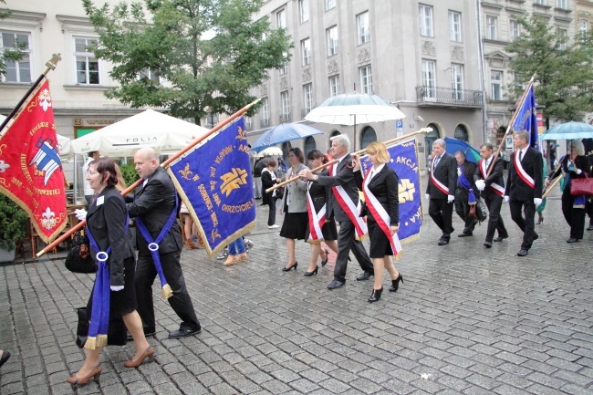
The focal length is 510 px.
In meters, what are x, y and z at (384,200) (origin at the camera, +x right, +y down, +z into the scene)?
(1.03, 0.03, 5.93)

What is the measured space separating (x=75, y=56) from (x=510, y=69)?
26277 millimetres

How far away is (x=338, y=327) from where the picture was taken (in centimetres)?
495

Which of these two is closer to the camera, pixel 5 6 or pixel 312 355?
pixel 312 355

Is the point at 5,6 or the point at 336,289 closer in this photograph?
the point at 336,289

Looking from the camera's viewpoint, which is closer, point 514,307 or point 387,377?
point 387,377

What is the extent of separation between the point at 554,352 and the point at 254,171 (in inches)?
738

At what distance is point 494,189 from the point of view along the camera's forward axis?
359 inches

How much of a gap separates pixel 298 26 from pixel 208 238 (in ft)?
111

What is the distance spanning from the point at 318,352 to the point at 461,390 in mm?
1255

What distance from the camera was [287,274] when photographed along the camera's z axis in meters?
7.47

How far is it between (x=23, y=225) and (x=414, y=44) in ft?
85.8

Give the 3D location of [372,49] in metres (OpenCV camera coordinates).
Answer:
(4.67, -9.07, 31.16)

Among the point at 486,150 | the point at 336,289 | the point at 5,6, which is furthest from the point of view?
the point at 5,6

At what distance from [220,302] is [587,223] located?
9582 mm

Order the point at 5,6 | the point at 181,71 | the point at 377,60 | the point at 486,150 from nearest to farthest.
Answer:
the point at 486,150 < the point at 181,71 < the point at 5,6 < the point at 377,60

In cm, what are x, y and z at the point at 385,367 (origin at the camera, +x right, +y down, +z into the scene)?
(70, 133, 398)

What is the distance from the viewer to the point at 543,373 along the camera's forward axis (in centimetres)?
372

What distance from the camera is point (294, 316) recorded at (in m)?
5.39

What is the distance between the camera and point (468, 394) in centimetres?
345

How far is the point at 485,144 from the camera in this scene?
9.79m

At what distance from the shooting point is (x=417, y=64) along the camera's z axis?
30750 millimetres

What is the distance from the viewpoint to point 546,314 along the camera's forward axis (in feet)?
16.7
